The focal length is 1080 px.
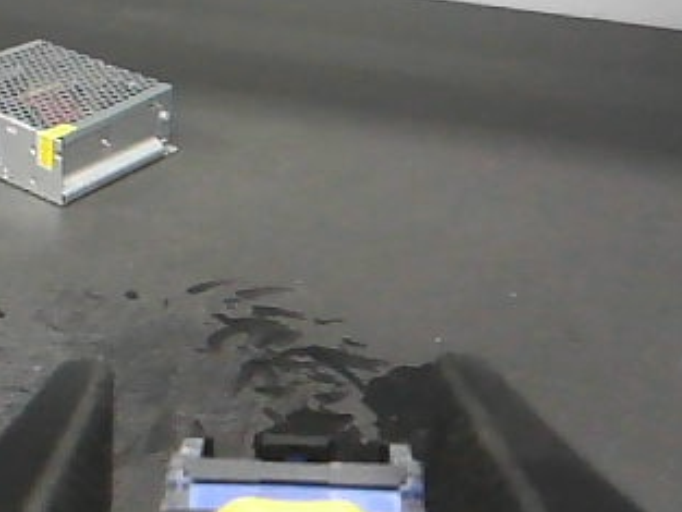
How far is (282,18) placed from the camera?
868 mm

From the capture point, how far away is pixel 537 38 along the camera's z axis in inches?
35.02

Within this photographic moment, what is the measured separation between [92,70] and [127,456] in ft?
0.972

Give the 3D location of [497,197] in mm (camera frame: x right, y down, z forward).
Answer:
(90, -34, 628)

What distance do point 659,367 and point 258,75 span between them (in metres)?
0.371

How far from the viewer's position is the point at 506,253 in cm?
57.1

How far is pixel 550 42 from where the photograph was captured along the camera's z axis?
0.882 m

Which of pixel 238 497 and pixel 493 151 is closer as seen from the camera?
pixel 238 497

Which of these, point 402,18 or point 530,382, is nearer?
point 530,382

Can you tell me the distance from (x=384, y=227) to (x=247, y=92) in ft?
0.635

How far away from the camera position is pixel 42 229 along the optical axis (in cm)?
53.7

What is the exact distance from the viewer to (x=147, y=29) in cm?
81.5

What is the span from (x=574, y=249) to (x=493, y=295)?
0.072 m

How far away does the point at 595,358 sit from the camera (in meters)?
0.495

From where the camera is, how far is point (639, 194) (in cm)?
64.9

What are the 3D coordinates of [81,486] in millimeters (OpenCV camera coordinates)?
(-23, 21, 98)

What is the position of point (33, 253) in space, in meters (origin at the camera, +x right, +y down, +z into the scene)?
(-0.149, -0.001, 0.518)

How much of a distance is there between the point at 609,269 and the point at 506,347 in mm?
102

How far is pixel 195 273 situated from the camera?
1.705 feet

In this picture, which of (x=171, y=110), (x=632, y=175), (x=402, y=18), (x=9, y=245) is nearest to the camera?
(x=9, y=245)

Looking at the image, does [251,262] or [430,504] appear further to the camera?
[251,262]

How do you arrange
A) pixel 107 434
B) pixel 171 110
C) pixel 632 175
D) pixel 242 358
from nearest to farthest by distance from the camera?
pixel 107 434 → pixel 242 358 → pixel 171 110 → pixel 632 175

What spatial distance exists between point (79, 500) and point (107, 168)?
1.649 feet
